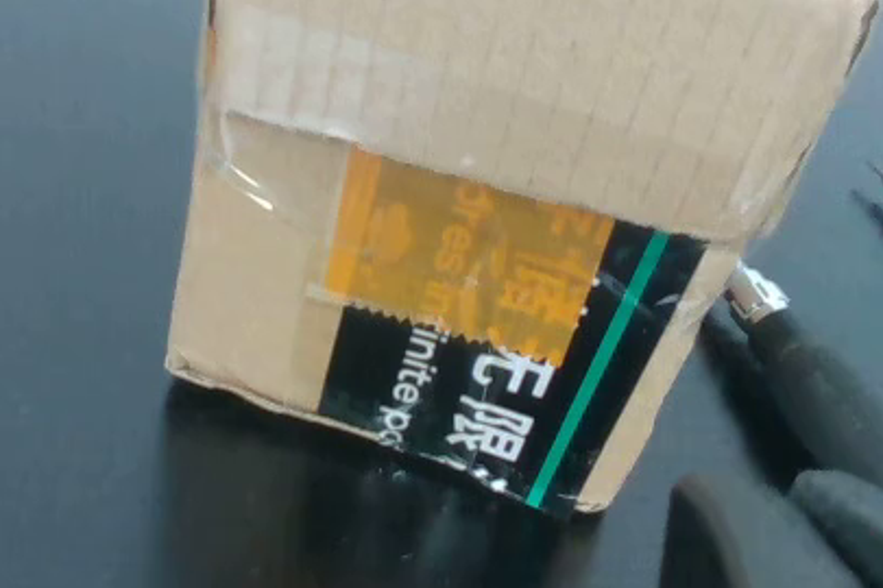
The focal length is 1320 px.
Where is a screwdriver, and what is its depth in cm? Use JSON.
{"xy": [836, 417], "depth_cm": 30.2}
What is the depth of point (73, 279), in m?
0.325
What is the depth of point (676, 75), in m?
0.216
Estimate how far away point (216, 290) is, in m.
0.281
